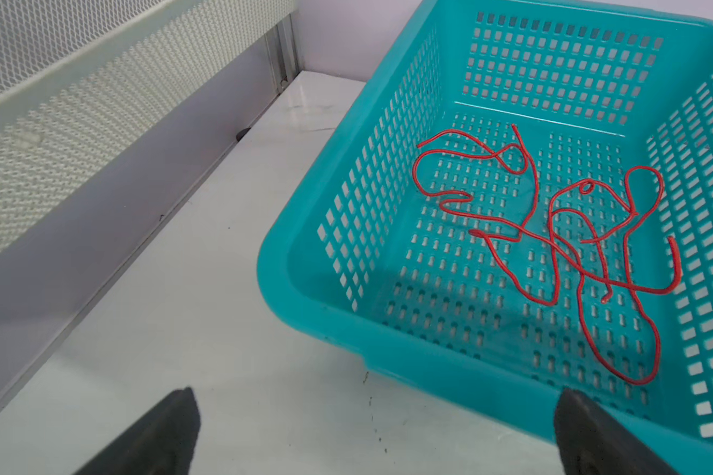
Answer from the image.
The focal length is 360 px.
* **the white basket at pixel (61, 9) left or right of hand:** Left.
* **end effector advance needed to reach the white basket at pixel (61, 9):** 18.0 centimeters.
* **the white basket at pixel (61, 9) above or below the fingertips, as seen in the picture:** Above.
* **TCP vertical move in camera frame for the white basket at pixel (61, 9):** Up.
